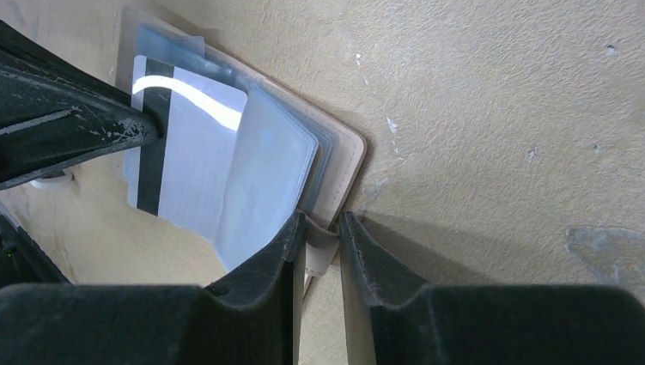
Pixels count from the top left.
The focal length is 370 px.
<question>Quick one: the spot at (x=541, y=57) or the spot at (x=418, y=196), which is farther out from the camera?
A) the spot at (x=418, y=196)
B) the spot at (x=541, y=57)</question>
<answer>A</answer>
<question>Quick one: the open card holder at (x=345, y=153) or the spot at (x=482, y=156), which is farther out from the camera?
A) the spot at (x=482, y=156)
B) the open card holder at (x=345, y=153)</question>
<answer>B</answer>
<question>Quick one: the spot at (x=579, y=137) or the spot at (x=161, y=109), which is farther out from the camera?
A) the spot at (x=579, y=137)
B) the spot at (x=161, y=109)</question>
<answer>B</answer>
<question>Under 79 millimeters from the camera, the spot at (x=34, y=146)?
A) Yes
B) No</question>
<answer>B</answer>
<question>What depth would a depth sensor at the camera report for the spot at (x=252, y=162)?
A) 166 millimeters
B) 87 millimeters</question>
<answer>A</answer>
